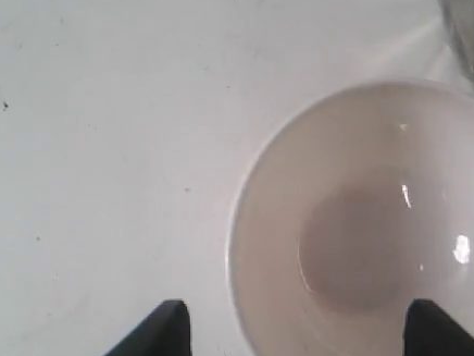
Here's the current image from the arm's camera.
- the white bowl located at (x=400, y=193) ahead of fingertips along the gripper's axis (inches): 4
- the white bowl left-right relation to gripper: right
